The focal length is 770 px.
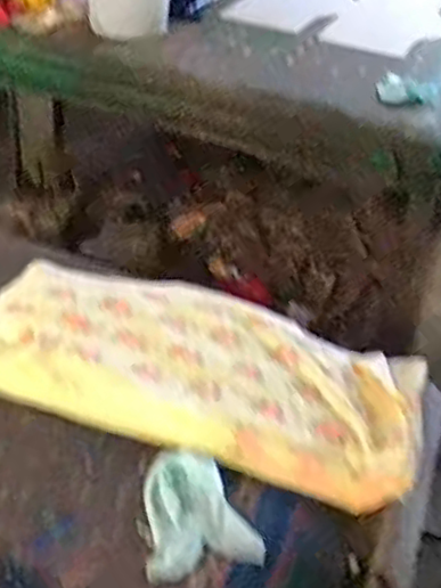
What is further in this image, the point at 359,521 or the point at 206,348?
the point at 206,348

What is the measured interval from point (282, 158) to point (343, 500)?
0.983 meters

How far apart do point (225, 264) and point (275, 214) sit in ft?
0.771

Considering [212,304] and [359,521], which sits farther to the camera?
[212,304]

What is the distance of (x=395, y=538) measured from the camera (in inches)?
31.18

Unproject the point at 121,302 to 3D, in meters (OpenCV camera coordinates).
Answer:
(-0.129, 0.010, 1.023)

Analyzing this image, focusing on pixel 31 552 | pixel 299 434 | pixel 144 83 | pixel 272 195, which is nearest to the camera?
pixel 31 552

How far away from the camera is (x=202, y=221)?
2551 mm

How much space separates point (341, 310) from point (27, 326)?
1817mm

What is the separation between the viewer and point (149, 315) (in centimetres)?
101.1

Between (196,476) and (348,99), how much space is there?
1116mm

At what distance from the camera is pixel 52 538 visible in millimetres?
755

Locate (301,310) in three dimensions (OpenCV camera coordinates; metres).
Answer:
(0.275, 0.053, 2.626)

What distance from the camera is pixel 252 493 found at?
32.26 inches

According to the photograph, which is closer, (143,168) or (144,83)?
(144,83)

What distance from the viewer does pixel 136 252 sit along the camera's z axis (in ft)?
8.579

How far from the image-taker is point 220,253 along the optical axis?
8.436 ft

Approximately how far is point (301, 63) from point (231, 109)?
227 mm

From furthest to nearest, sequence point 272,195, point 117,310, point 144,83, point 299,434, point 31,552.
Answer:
point 272,195 > point 144,83 > point 117,310 > point 299,434 > point 31,552

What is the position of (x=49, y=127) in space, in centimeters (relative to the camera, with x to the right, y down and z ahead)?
(-55.2, -54.1, 248.2)

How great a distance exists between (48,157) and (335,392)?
185.1 centimetres

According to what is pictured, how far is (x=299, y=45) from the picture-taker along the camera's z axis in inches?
71.54

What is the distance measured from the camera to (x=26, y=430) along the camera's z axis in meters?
0.856
